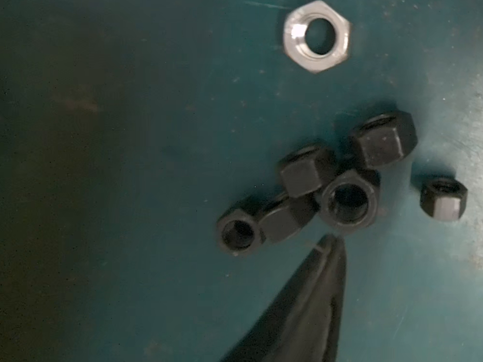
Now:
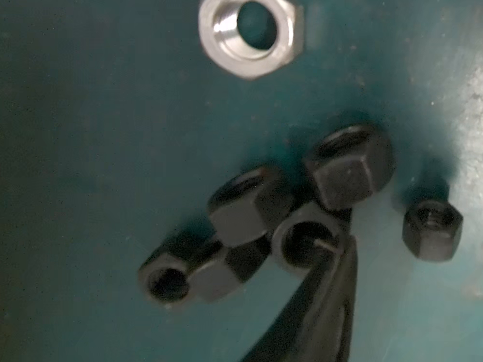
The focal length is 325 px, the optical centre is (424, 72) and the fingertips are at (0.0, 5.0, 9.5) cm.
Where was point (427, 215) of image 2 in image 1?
[439, 187]
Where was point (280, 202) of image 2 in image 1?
[329, 168]
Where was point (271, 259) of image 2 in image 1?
[319, 215]
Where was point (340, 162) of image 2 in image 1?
[378, 131]
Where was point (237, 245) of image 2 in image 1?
[299, 196]
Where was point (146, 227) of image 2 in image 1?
[222, 189]
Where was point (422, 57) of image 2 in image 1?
[437, 63]
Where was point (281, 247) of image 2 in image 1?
[327, 204]
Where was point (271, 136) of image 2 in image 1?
[321, 121]
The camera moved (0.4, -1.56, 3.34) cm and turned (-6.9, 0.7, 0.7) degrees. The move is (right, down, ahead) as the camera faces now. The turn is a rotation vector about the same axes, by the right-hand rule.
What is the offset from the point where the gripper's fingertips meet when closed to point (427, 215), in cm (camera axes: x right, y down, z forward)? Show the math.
In image 1: (439, 187)
Lens distortion: small
Without the rotation = (439, 187) rotated by (6.9, -0.7, -0.7) degrees = (436, 144)
Parallax in y = 144 - 215 = -71 px
Pixels from centre = 144 - 72 = 72 px
Depth = (focal length * move down - pixels from centre * move ahead) / parallax = (325 * (-1.56) - 72 * 3.34) / (-71) = (-507 - 240.48) / (-71) = -747.48 / (-71) = 10.5 cm
Right of the camera ≈ 0.1 cm
Down from the camera ≈ 4.4 cm
From the fingertips = (right, down, depth) - fingertips = (0.1, 4.4, 10.5) - (0.0, 5.0, 9.5) = (0.1, -0.6, 1.0) cm
Between the fingers? maybe
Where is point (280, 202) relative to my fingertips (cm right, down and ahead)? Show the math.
In image 1: (329, 168)
Lens distortion: small
Without the rotation = (329, 168) rotated by (6.9, -0.7, -0.7) degrees = (328, 128)
Parallax in y = 128 - 202 = -74 px
Pixels from centre = 128 - 72 = 56 px
Depth = (focal length * move down - pixels from centre * move ahead) / parallax = (325 * (-1.56) - 56 * 3.34) / (-74) = (-507 - 187.04) / (-74) = -694.04 / (-74) = 9.4 cm
Right of the camera ≈ -4.1 cm
Down from the camera ≈ 3.5 cm
From the fingertips = (right, down, depth) - fingertips = (-4.1, 3.5, 9.4) - (0.0, 5.0, 9.5) = (-4.1, -1.5, -0.1) cm
Between the fingers? maybe
